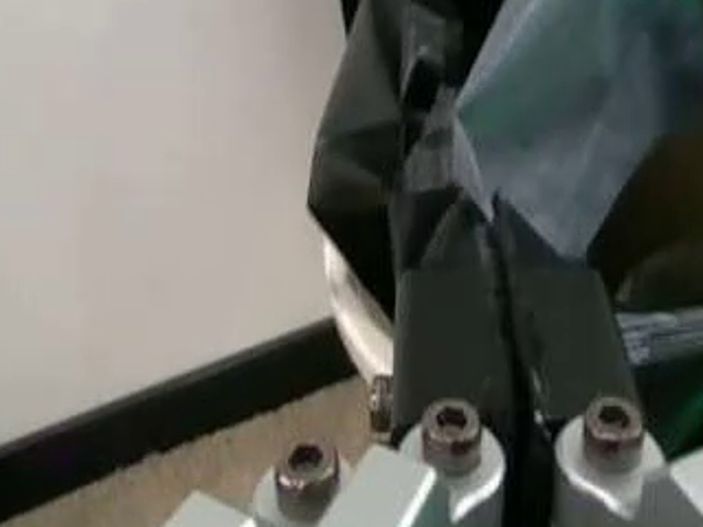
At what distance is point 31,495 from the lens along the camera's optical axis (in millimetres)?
614

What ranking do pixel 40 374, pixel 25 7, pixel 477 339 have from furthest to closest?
pixel 40 374
pixel 25 7
pixel 477 339

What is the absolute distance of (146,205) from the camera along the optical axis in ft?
1.847

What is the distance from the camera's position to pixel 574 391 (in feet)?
0.316

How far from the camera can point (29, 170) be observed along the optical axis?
534 mm

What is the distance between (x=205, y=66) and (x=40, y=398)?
24.3 cm

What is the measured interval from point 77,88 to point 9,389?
19.4 centimetres

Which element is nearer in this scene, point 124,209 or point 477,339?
point 477,339

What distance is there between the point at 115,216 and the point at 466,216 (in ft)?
1.537

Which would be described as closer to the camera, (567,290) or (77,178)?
(567,290)

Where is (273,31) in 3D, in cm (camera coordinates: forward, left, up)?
(54.1, 5.7, 13.2)

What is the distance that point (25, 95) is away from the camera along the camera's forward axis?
51.6cm

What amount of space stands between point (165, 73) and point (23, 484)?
284 mm

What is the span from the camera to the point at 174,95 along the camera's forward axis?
54.0 centimetres

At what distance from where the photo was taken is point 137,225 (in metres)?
0.566

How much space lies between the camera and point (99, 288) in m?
0.576

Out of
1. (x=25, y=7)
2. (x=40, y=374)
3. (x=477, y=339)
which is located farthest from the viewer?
(x=40, y=374)

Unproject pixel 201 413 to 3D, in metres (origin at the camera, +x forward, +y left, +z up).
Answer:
(0.630, 0.127, -0.097)

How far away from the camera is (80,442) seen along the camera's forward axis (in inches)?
24.07

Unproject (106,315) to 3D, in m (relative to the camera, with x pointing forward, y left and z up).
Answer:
(0.584, 0.192, -0.030)

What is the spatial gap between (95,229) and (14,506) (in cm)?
19.5

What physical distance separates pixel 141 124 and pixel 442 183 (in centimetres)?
43.7
